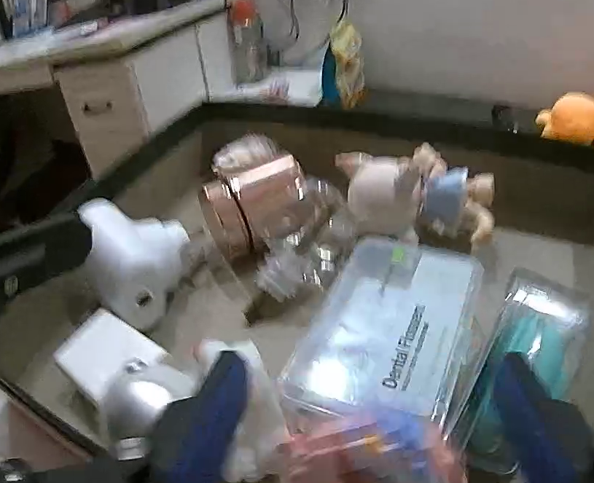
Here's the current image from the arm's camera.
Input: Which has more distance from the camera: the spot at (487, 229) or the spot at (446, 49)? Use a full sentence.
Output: Measured from the camera, the farther of the spot at (446, 49) and the spot at (487, 229) is the spot at (446, 49).
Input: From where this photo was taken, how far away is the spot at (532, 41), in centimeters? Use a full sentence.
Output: Along the camera's viewing axis, the spot at (532, 41) is 95.8 cm out.
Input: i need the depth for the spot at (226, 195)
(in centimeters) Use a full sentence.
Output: The picture puts the spot at (226, 195) at a depth of 22.8 cm.
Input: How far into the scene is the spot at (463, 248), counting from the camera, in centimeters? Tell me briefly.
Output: The spot at (463, 248) is at a depth of 23.4 cm.
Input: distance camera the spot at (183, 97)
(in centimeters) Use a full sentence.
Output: The spot at (183, 97) lies at roughly 108.6 cm from the camera.
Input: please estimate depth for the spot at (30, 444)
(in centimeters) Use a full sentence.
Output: The spot at (30, 444) appears at a camera distance of 17.5 cm.
